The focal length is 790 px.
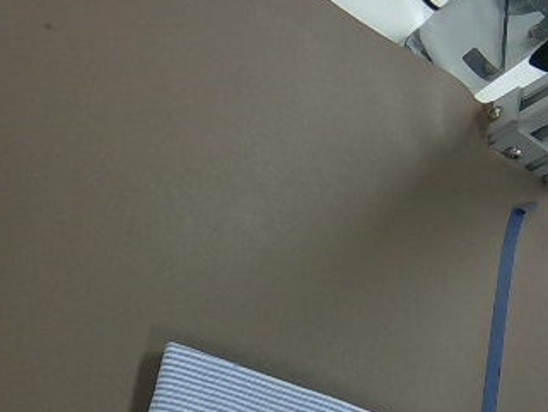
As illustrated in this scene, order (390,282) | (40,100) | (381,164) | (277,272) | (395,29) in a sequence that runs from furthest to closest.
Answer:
(395,29) → (381,164) → (390,282) → (277,272) → (40,100)

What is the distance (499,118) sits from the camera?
0.475 metres

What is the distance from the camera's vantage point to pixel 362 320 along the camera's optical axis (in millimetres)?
385

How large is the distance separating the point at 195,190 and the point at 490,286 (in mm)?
183

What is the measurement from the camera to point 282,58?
419mm

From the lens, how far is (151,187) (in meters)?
0.347

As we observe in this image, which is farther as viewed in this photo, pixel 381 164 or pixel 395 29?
pixel 395 29

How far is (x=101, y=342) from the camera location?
1.012 feet

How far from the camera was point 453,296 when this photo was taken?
16.71 inches

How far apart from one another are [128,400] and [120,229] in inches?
2.82

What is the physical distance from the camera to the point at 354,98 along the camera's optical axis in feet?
1.435

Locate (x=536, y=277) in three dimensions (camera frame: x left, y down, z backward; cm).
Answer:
(-15.2, 4.2, -46.6)

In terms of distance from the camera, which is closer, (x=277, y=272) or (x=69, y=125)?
(x=69, y=125)

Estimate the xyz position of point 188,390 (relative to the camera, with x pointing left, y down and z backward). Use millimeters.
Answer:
(35, 76, -321)

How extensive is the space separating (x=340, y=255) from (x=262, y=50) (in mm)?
113

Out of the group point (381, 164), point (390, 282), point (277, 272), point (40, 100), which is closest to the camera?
point (40, 100)

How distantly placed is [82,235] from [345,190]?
0.479 ft

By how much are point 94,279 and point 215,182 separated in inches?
3.12

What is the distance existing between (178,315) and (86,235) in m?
0.051

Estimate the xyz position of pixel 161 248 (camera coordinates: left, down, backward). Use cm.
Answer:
(4.8, 1.8, -33.9)

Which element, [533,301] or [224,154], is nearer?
[224,154]

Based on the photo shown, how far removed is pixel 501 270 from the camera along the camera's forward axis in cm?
45.2

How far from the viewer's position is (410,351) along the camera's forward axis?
394 mm
